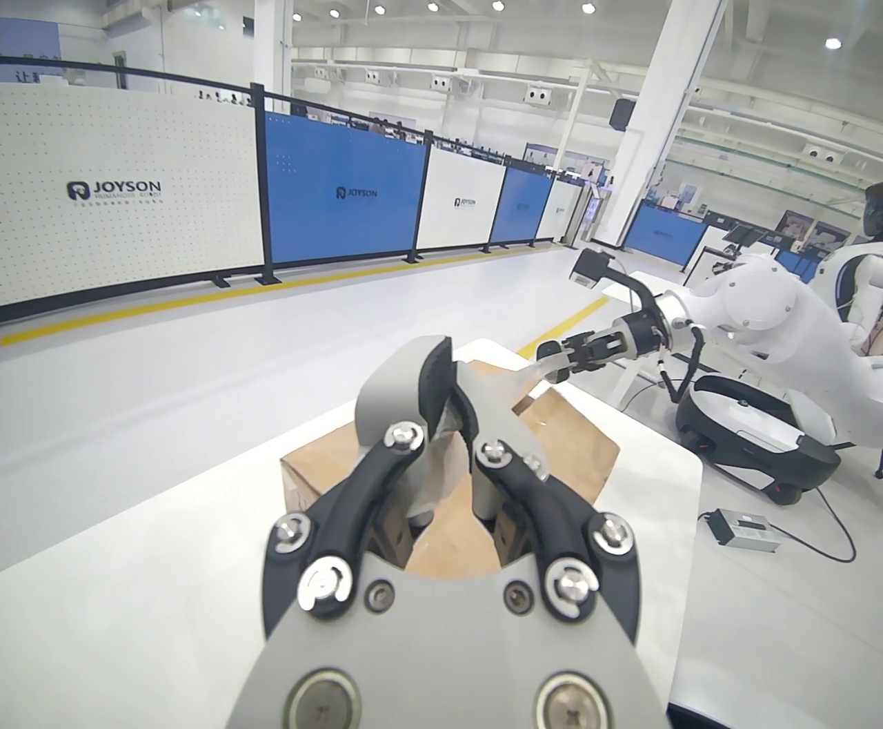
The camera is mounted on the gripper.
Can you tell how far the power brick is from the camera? It's roughly 1.27 meters from the lens.
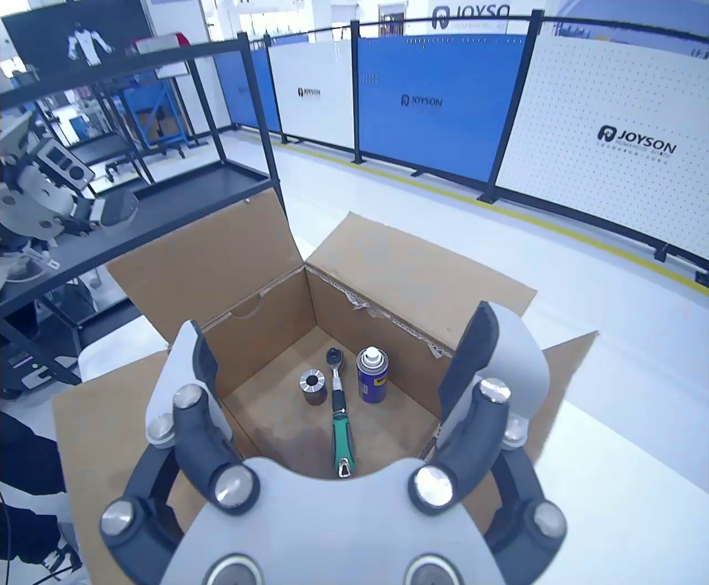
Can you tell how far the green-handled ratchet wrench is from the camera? It's roughly 0.39 meters from the lens.
